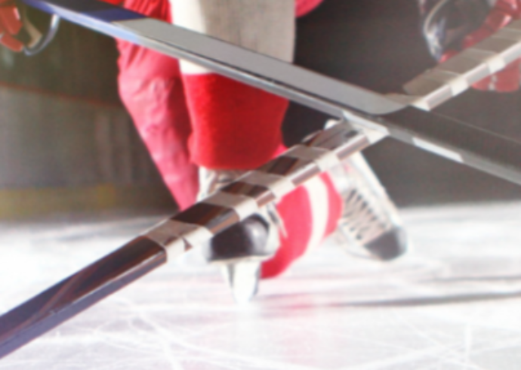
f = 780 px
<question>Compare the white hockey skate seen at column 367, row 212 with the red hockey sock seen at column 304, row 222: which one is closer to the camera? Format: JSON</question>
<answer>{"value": "red hockey sock"}</answer>
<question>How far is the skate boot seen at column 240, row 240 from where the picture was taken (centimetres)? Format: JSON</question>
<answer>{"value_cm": 111.5}</answer>
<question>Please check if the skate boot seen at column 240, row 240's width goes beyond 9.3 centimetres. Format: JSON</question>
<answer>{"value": true}</answer>
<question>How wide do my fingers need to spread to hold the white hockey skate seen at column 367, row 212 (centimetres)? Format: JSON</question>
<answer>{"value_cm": 11.5}</answer>
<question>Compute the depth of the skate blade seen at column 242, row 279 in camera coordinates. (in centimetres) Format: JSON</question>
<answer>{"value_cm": 119.4}</answer>
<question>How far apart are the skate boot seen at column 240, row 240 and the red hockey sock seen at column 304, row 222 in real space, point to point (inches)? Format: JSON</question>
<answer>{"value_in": 9.3}</answer>
